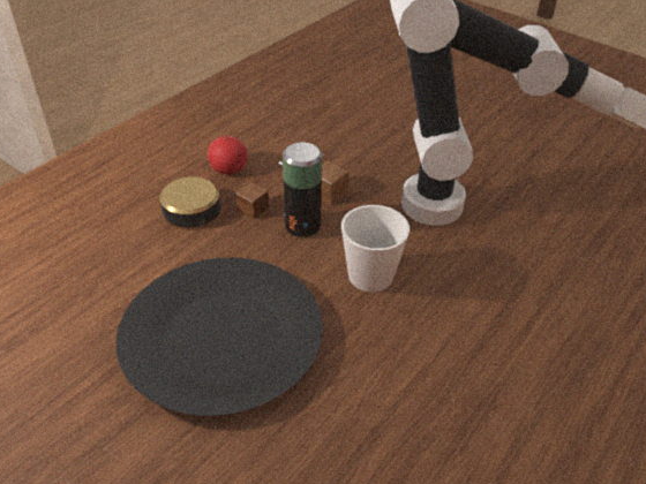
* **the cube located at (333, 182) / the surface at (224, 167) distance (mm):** 176
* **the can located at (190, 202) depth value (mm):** 977
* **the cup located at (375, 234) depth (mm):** 917
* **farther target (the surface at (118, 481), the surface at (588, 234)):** surface at (588, 234)
